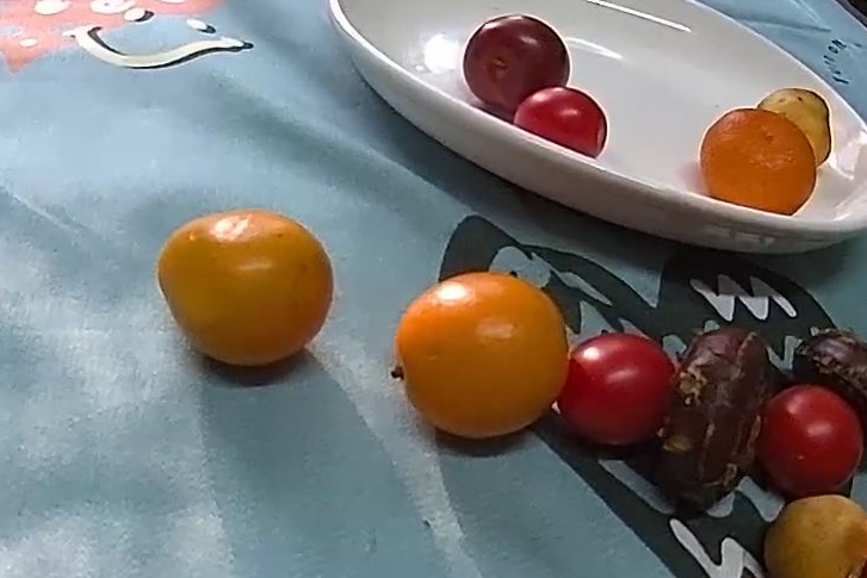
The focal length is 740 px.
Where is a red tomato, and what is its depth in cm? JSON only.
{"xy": [618, 386], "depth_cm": 16.5}
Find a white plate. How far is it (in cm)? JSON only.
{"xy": [657, 57], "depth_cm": 35.1}
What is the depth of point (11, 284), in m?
0.174
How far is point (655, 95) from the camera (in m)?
0.318
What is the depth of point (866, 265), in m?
0.267
